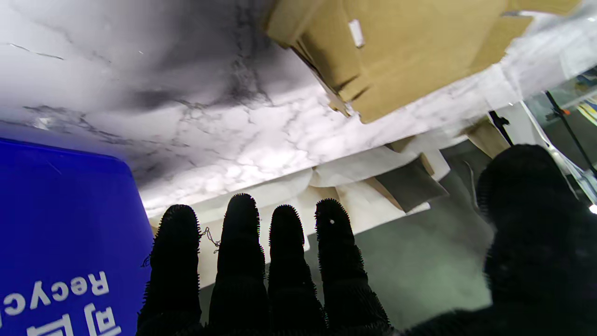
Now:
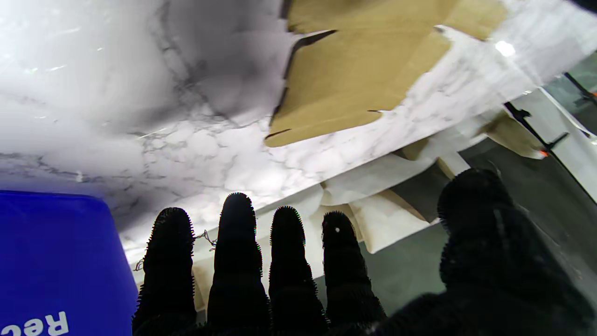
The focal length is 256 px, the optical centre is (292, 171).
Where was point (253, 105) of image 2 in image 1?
[294, 87]
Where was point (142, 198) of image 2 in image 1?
[160, 164]
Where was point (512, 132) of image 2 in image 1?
[490, 137]
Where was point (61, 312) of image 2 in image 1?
[101, 272]
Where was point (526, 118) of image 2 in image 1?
[504, 126]
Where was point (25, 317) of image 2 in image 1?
[66, 276]
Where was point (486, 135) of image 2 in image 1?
[466, 137]
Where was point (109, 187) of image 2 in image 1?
[135, 151]
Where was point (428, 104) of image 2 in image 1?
[434, 104]
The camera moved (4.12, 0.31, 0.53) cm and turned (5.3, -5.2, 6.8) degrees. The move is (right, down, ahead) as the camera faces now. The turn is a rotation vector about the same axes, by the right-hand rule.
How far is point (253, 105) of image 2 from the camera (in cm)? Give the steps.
Same point in image 1: (294, 87)
Lens distortion: small
Corrected for the turn = (294, 87) rotated by (-5.3, 5.2, -6.8) degrees = (309, 111)
Shift in x = 309 - 253 = 56 px
Pixels from centre = 309 - 292 = 17 px
Depth = (focal length * move right - pixels from centre * move ahead) / shift = (256 * 4.12 - 17 * 0.53) / 56 = (1054.72 - 9.01) / 56 = 1045.71 / 56 = 18.7 cm
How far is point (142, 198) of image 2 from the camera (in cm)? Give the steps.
Same point in image 1: (160, 164)
Lens distortion: small
Corrected for the turn = (160, 164) rotated by (-5.3, 5.2, -6.8) degrees = (189, 201)
Shift in x = 189 - 142 = 47 px
Pixels from centre = 189 - 292 = -103 px
Depth = (focal length * move right - pixels from centre * move ahead) / shift = (256 * 4.12 - (-103) * 0.53) / 47 = (1054.72 - (-54.59)) / 47 = 1109.31 / 47 = 23.6 cm
